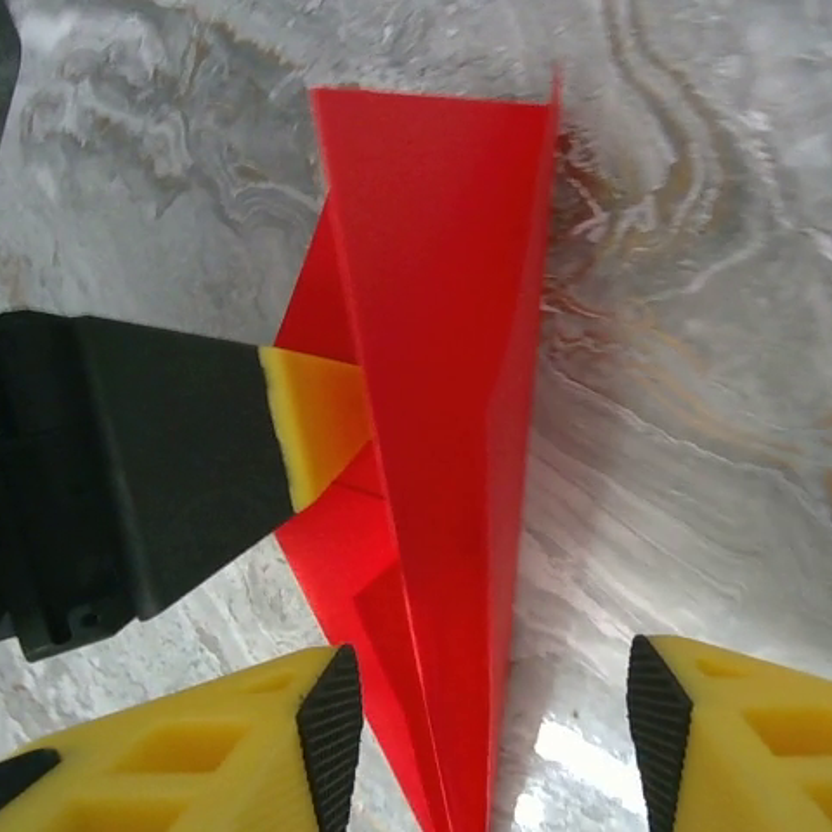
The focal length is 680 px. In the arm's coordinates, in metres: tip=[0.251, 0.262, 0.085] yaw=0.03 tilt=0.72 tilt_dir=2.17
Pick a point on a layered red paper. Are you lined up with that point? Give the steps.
Layered red paper: at (366, 545)
Spot straight below the gripper: (623, 608)
Gap right in the image: about -0.058 m
Gap up in the image: about 0.016 m
Image right, in the arm's axes = (cos(yaw), sin(yaw)) = (cos(0.03), sin(0.03)) = (1.000, 0.030)
Image up, in the arm's axes = (-sin(yaw), cos(yaw)) = (-0.030, 1.000)
Move = gap right * image right + gap up * image up = -0.058 * (1.000, 0.030) + 0.016 * (-0.030, 1.000) = (-0.058, 0.014) m
Target = tip + move = (0.251, 0.262) + (-0.058, 0.014) = (0.193, 0.276) m
Length of the move = sqrt((-0.058)^2 + 0.014^2) = 0.060 m
Lined up (within 0.02 m)? 0.060 >= 0.02, so no
